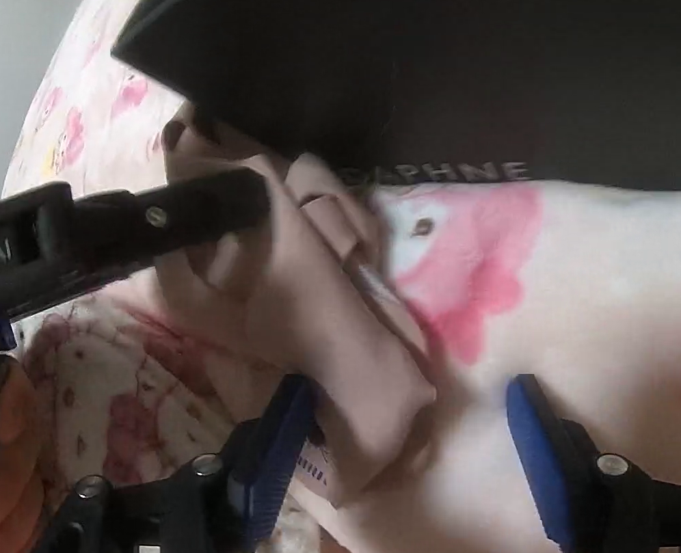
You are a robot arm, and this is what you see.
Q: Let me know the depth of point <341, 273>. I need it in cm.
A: 11.9 centimetres
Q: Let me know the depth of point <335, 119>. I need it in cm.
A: 11.3 centimetres
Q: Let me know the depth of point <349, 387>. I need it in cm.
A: 11.5 centimetres
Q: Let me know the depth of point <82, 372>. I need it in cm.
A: 15.4 centimetres
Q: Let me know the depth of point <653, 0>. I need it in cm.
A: 4.4 centimetres
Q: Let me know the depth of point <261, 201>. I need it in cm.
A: 11.9 centimetres
